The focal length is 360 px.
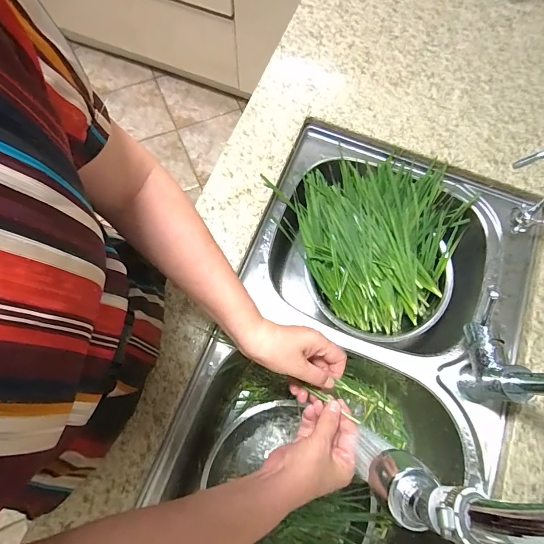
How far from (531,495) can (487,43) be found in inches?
30.26

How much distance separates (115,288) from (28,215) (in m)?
0.136

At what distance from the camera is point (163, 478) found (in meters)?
0.470

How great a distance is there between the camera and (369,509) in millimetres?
548

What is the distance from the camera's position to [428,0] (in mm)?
711

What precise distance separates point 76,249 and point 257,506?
0.906ft

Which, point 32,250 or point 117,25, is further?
point 117,25

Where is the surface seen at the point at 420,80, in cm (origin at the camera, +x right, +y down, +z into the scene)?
(26.8, -34.6, 65.0)

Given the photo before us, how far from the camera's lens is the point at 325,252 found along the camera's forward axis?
2.015ft

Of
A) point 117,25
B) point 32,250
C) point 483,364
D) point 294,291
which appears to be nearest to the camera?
point 32,250

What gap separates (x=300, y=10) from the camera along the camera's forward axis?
0.690 metres

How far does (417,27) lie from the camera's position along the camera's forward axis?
2.271ft

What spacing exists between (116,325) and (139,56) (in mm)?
1674

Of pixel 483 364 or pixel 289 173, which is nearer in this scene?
pixel 483 364

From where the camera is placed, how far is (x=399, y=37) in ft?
2.220

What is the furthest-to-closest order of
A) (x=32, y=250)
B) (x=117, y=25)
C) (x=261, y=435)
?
(x=117, y=25)
(x=261, y=435)
(x=32, y=250)

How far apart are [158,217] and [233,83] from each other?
1357 mm

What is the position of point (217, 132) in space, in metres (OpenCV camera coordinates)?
(-0.243, -0.616, 1.591)

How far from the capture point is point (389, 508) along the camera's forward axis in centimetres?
27.7

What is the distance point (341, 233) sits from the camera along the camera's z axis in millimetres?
627

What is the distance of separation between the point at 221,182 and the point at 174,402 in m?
0.334

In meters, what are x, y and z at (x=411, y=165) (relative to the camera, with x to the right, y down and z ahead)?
(0.241, -0.184, 0.619)
